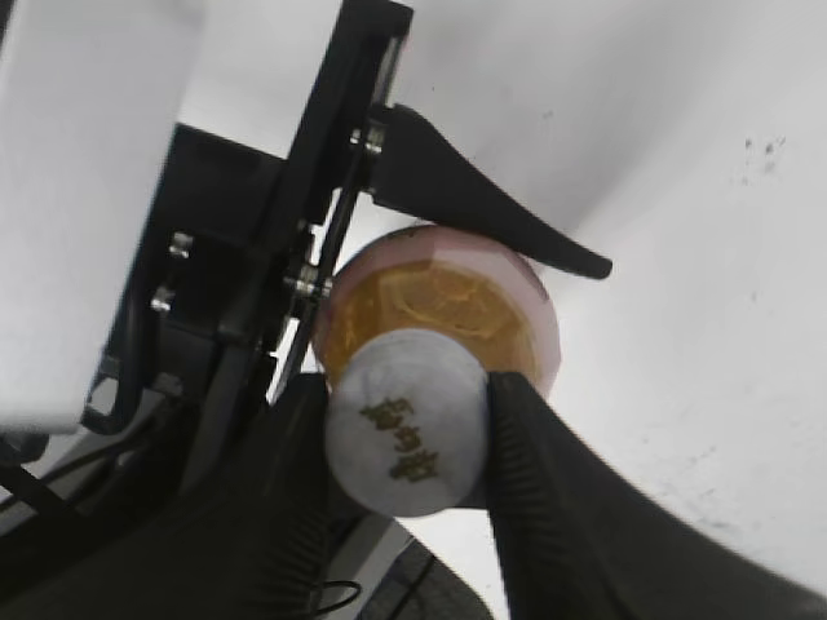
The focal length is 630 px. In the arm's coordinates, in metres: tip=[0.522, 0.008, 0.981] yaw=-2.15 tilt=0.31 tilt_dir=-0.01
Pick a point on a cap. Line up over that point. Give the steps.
Cap: pixel (407, 421)
Spot straight below the gripper: (410, 419)
Offset right in the image ≈ 0.002 m
Offset up in the image ≈ 0.006 m
Image right, in the arm's axes = (cos(yaw), sin(yaw)) = (cos(-2.15), sin(-2.15)) = (-0.547, -0.837)
Image up, in the arm's axes = (-sin(yaw), cos(yaw)) = (0.837, -0.547)
Move = offset right × image right + offset up × image up = 0.002 × (-0.547, -0.837) + 0.006 × (0.837, -0.547) = (0.004, -0.005) m
Goal = tip + move = (0.522, 0.008) + (0.004, -0.005) = (0.526, 0.003) m
Distance to move = √(0.004² + (-0.005)²) = 0.006 m
Lined up before moving (within 0.02 m)? 0.006 < 0.02, so yes
